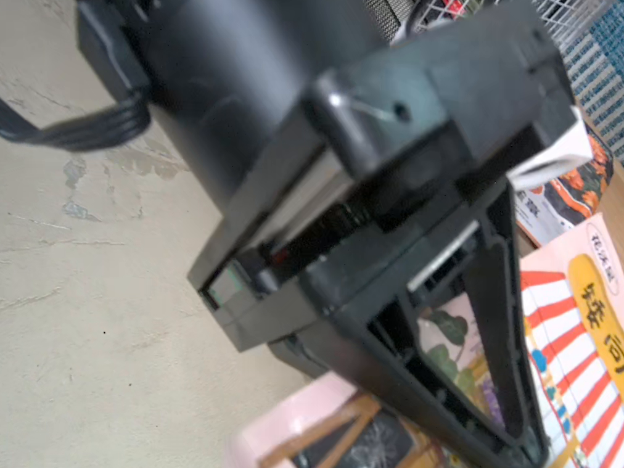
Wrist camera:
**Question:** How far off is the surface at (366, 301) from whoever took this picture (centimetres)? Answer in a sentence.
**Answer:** The range from the camera to the surface at (366, 301) is 7.9 centimetres.

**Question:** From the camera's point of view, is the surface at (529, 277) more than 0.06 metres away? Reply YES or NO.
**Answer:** YES.

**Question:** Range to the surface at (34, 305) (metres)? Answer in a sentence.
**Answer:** The z-distance from the camera to the surface at (34, 305) is 0.351 metres.

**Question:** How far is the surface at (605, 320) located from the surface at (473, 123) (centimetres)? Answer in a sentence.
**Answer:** From the surface at (605, 320) to the surface at (473, 123) it is 15.0 centimetres.

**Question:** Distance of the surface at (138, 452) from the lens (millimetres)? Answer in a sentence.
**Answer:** In camera coordinates, the surface at (138, 452) has a depth of 323 millimetres.

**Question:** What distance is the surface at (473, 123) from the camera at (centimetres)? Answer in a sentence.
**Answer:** From the viewpoint of this photo, the surface at (473, 123) is 6.4 centimetres away.

